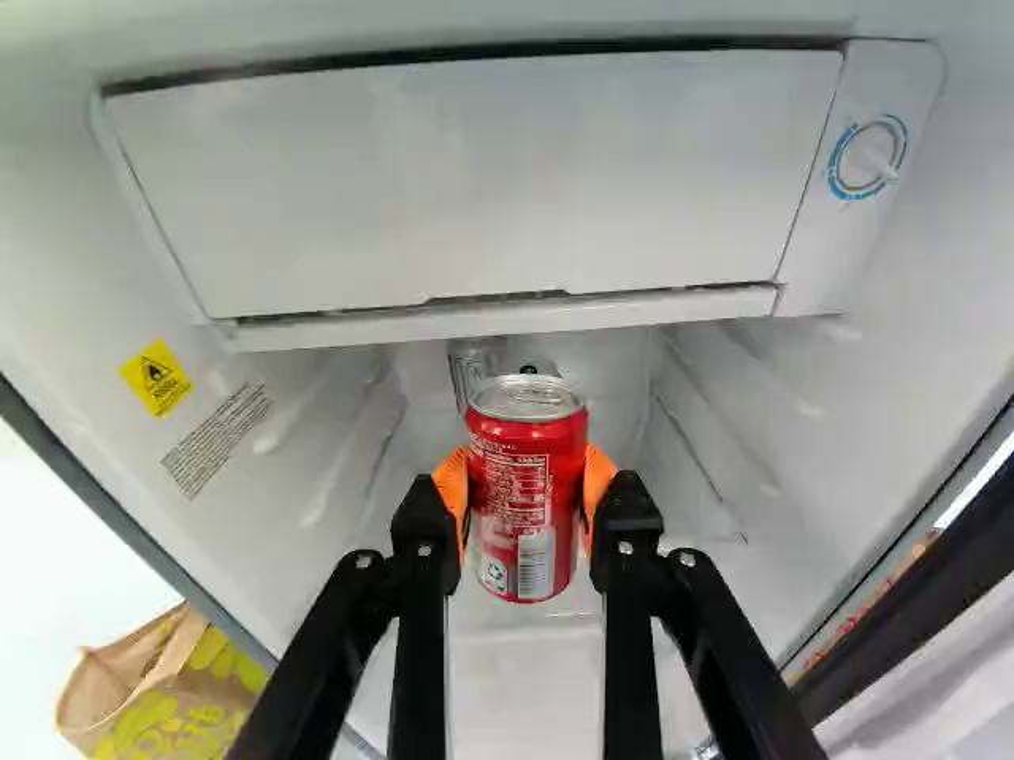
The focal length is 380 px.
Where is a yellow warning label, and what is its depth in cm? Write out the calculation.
Location: (156, 377)
Edge pixels: (137, 352), (176, 404)
Size in the image = sqrt((176 - 137)**2 + (404 - 352)**2) = 65 px
Actual size ~ 3.1 cm
Distance from the camera = focal length * actual size / size in the image = 380 * 3.1 / 65 = 18.1 cm
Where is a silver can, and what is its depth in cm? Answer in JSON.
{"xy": [471, 368], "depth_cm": 43.1}
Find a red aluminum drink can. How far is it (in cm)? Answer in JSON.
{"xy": [526, 497], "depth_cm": 16.9}
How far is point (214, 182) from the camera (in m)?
0.17
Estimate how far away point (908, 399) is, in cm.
20.1
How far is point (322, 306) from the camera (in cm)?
21.1
